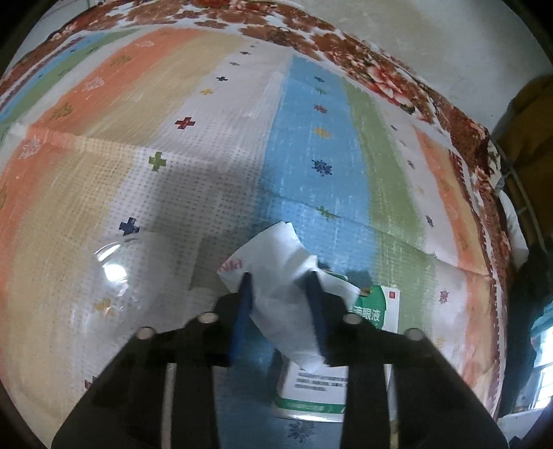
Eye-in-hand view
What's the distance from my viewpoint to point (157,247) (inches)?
Approx. 4.8 inches

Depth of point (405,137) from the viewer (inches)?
Approx. 14.3 inches

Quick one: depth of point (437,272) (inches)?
Approx. 8.6 inches

